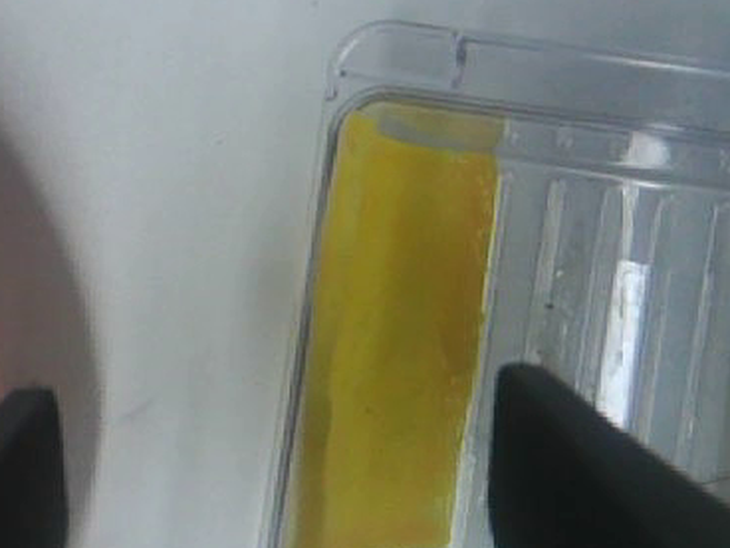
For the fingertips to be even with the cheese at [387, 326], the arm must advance 6.6 centimetres.
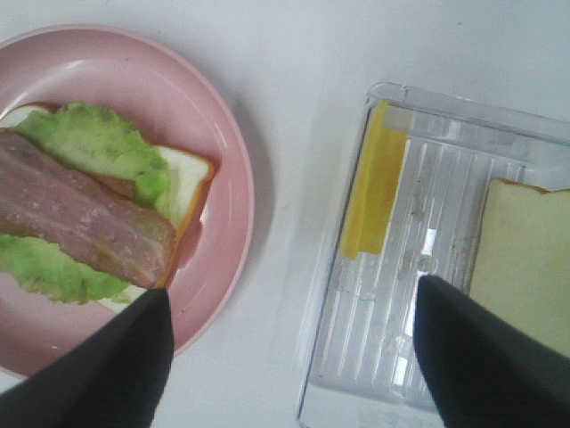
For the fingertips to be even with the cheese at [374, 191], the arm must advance 15.7 centimetres.
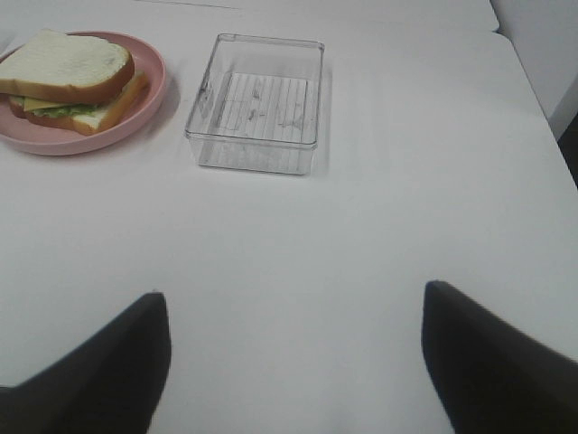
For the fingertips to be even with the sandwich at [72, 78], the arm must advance 38.7 centimetres.
